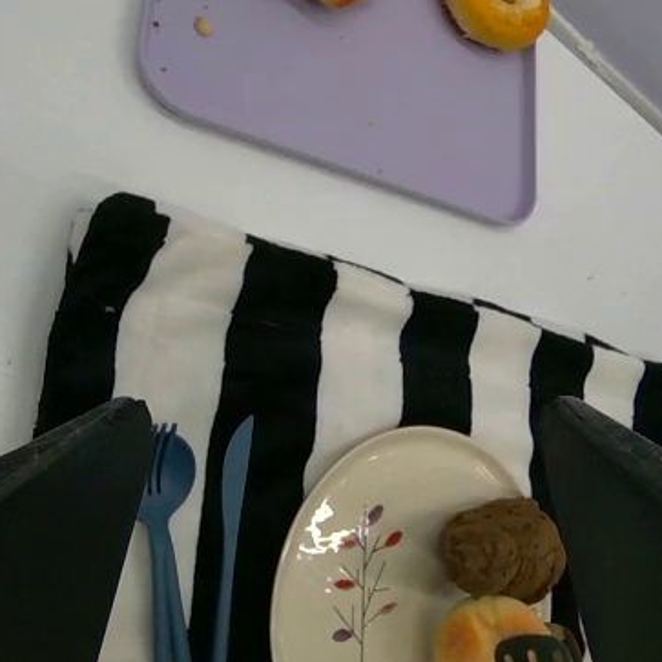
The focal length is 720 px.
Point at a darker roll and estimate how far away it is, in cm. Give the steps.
Pixel: (500, 546)
Edge pixels: (485, 504), (517, 599)
Size in pixels = √((517 − 485)² + (599 − 504)²) = 100 px
Actual size ≈ 5.6 cm
Depth = focal length × actual size / size in pixels = 720 × 5.6 / 100 = 40.3 cm
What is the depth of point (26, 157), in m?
0.35
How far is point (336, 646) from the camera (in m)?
0.39
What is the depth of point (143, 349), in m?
0.36
